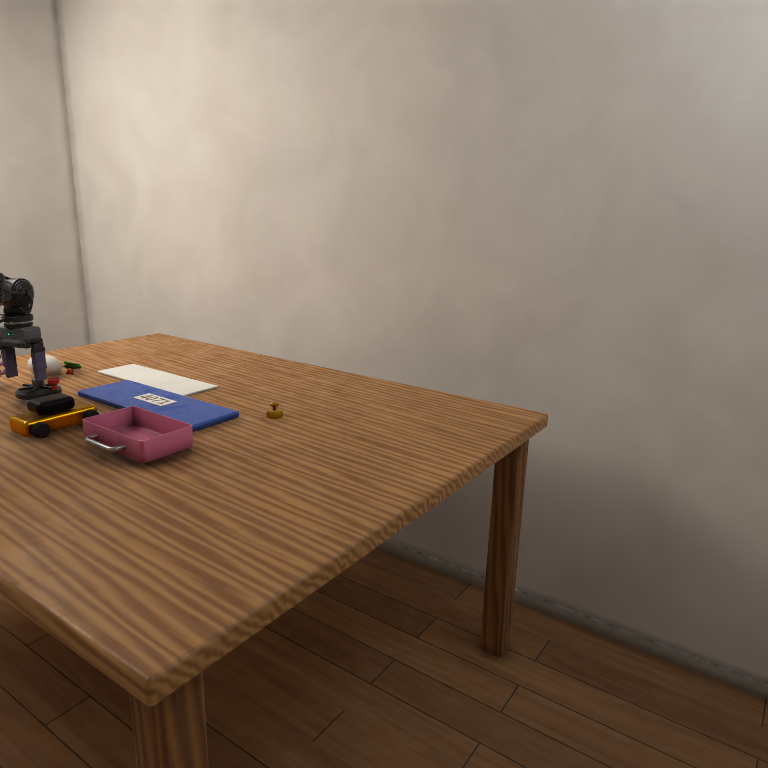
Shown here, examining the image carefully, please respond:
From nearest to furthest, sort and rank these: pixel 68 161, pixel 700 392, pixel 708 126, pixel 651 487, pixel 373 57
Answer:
pixel 708 126 → pixel 700 392 → pixel 651 487 → pixel 373 57 → pixel 68 161

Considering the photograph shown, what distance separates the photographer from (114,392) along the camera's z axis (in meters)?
1.704

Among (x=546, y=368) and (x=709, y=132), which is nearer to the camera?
(x=709, y=132)

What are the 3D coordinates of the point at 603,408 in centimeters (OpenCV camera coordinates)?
(63.7, 7.1, 180.4)

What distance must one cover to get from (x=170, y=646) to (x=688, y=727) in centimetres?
145.3

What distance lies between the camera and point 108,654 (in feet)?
2.433

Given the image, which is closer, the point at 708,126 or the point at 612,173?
the point at 708,126

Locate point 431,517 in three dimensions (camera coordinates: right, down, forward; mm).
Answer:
(172, 482, 2244)

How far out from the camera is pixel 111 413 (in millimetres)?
1422

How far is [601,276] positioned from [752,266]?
363 millimetres

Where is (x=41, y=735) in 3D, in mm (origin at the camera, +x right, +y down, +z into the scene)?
(-837, 859, 1518)

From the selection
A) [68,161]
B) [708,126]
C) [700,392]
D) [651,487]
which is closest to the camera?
[708,126]

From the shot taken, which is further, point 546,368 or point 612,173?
point 546,368

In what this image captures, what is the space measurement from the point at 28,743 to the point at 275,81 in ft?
7.044

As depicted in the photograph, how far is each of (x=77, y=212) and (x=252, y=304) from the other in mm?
1282

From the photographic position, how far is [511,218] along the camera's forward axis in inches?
72.65

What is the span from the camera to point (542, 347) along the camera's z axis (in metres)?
1.872

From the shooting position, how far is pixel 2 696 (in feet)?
5.362

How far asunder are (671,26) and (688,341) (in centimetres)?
77.6

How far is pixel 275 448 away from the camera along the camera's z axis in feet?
4.548

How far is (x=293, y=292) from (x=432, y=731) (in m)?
1.562

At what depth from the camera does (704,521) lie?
5.602 feet

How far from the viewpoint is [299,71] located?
7.138 feet
